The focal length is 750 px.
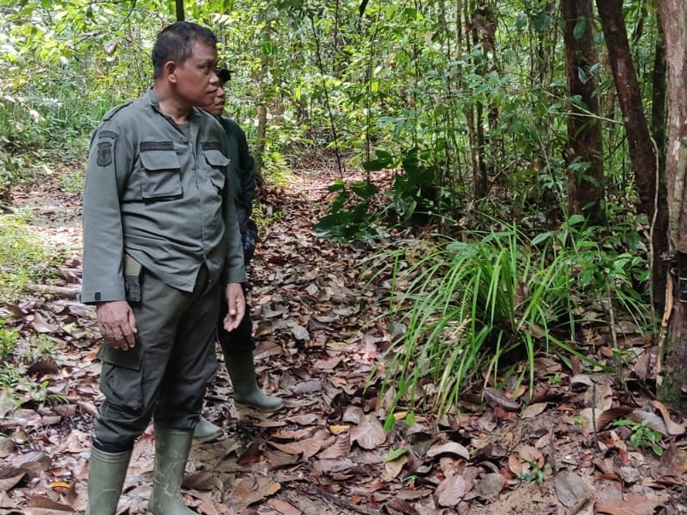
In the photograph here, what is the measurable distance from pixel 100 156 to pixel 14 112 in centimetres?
1204

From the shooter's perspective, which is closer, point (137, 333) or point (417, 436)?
point (137, 333)

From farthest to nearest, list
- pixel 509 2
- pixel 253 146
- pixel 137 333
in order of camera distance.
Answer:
pixel 253 146, pixel 509 2, pixel 137 333

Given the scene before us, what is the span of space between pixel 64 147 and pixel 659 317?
535 inches

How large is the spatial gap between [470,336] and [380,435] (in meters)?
0.74

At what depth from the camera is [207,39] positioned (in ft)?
10.00

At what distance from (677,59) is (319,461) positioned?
2657 millimetres

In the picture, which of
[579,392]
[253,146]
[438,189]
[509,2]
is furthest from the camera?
[253,146]

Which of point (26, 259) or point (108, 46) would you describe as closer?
point (26, 259)

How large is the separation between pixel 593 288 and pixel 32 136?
12.4 m

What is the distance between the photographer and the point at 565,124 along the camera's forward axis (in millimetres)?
5894

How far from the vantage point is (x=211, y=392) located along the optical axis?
16.3 feet

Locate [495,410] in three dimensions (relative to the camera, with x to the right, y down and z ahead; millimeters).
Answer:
(805, 798, 4058)

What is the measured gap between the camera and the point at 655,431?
3.52 m

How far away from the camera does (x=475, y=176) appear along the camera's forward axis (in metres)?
7.11

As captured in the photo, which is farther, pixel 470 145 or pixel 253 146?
pixel 253 146

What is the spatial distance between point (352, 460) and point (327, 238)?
168 inches

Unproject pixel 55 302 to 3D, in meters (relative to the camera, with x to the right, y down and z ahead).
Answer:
(-2.40, 0.36, 6.38)

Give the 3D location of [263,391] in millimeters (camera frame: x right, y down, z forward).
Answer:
(-495, 821, 4788)

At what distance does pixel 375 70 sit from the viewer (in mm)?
9617

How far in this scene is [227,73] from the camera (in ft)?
11.3

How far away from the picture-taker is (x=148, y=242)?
3051 millimetres

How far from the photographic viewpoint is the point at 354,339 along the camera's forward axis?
5475mm
